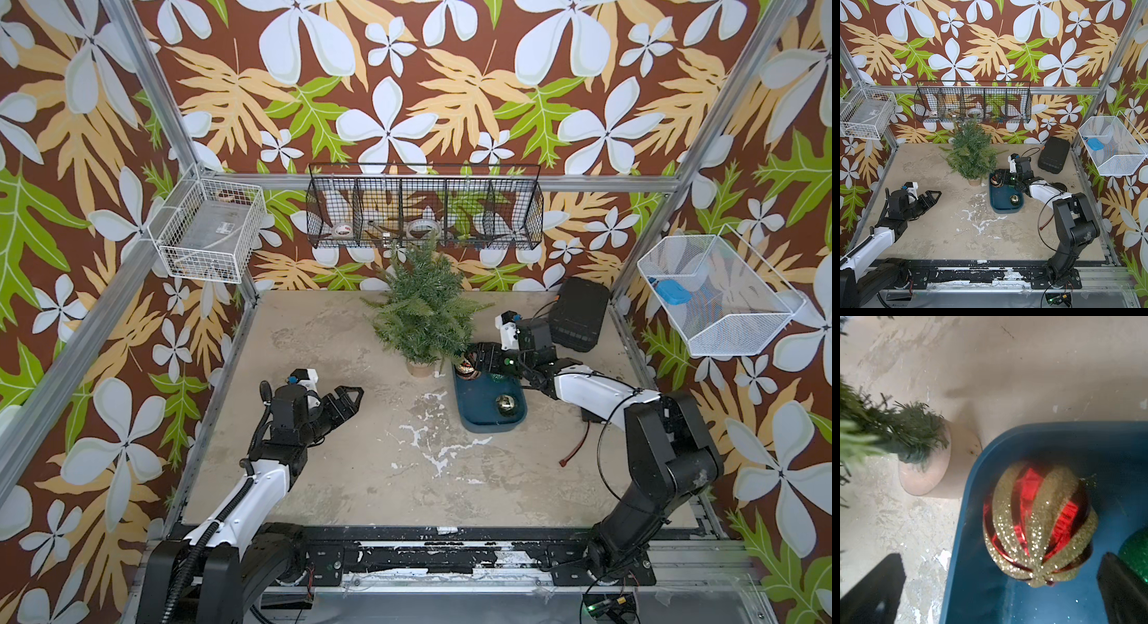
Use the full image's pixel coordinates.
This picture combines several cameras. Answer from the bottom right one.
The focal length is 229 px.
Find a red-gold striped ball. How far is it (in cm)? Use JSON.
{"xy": [1038, 526], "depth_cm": 12.2}
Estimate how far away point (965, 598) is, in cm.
15.8
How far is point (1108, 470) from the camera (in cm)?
17.6
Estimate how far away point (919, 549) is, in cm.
26.3
